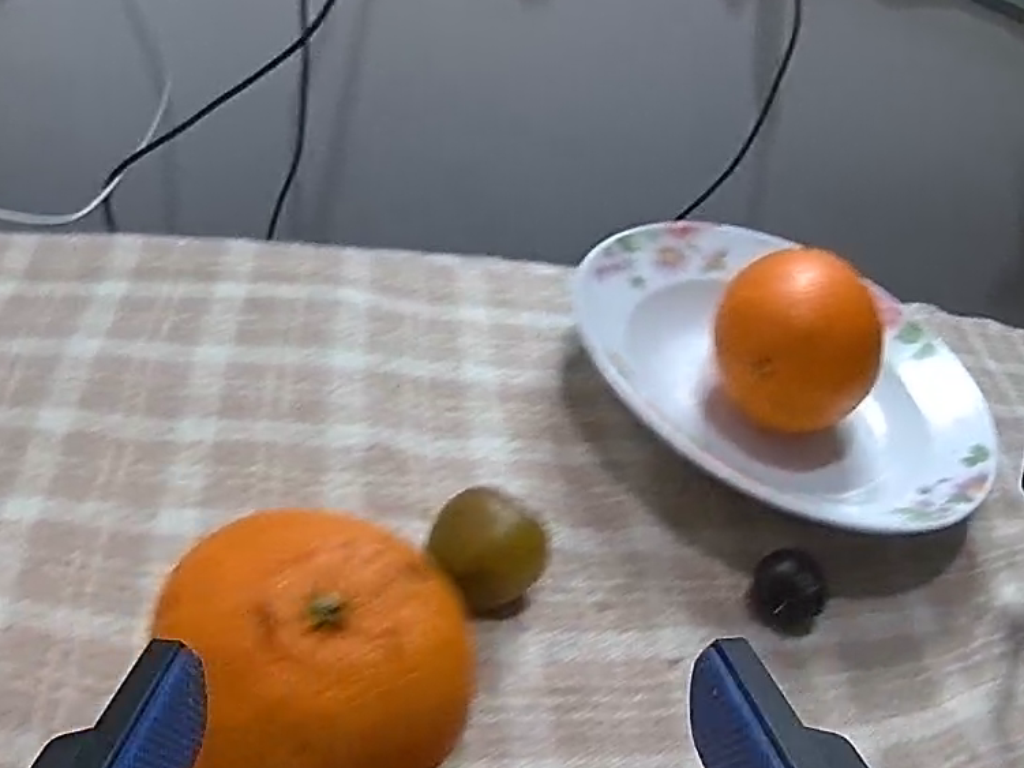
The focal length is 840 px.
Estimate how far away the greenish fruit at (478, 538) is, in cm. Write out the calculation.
True size ≈ 3.2 cm
Opposite edges: (445, 505), (530, 590)
Size in the image = sqrt((530 - 445)^2 + (590 - 505)^2) = 120 px
Depth = focal length * true size / size in the image = 840 * 3.2 / 120 = 22.4 cm
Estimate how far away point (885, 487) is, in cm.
27.5
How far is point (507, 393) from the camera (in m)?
0.300
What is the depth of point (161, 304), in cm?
30.6
